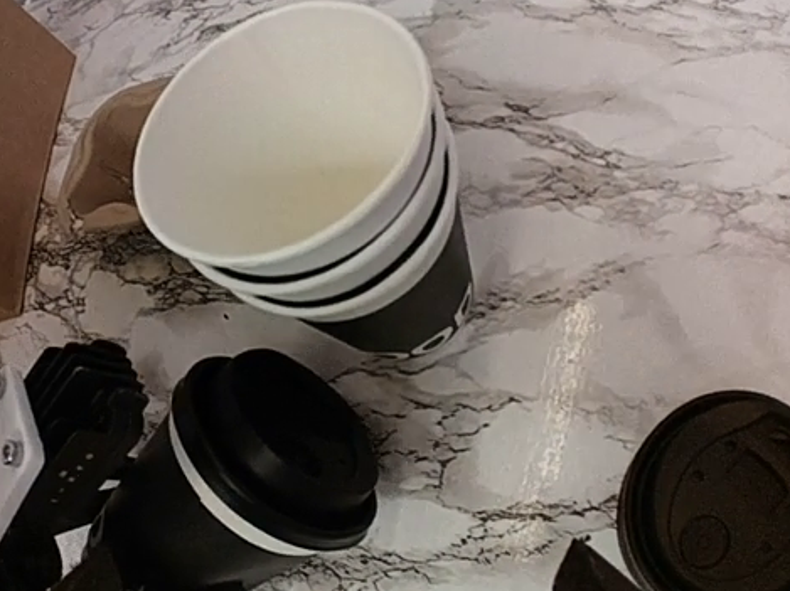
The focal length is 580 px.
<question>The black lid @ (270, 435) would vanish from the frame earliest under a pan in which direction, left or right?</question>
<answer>right</answer>
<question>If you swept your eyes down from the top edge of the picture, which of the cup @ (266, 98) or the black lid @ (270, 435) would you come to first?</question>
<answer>the cup</answer>
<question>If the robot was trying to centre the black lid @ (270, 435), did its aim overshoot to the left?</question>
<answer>no</answer>
